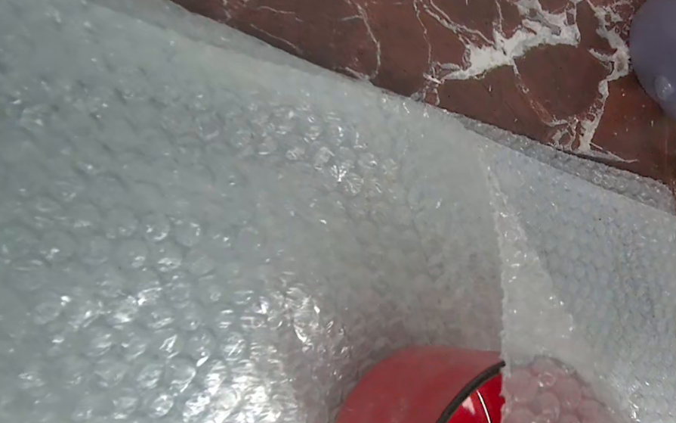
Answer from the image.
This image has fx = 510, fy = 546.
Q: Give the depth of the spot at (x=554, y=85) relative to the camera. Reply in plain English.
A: It's 29.3 cm away.
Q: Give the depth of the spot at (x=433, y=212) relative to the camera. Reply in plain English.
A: It's 25.1 cm away.
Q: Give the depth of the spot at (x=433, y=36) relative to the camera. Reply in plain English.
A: It's 27.0 cm away.
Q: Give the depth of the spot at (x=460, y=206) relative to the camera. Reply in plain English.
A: It's 25.4 cm away.
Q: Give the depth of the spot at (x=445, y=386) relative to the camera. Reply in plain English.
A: It's 15.9 cm away.
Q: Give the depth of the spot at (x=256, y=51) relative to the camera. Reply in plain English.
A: It's 22.7 cm away.
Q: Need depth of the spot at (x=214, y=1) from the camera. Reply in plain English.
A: 24.1 cm, roughly.
